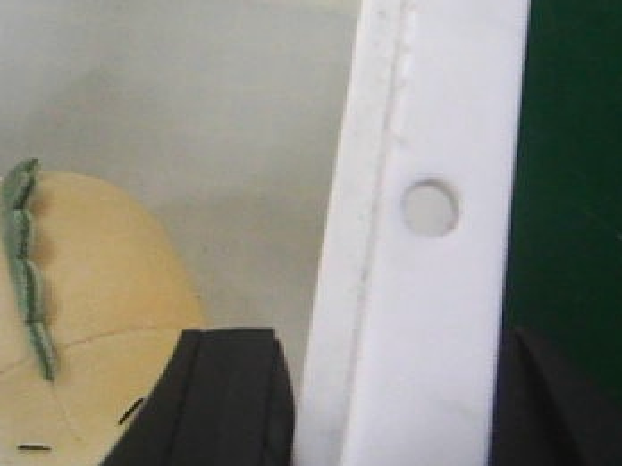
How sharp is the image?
The image is rather soft and grainy, with little fine detail.
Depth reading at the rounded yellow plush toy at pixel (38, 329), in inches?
~9.2 inches
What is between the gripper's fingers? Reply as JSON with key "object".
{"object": "long white bar"}
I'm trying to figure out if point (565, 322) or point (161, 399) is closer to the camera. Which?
point (161, 399)
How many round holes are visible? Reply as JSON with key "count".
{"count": 1}
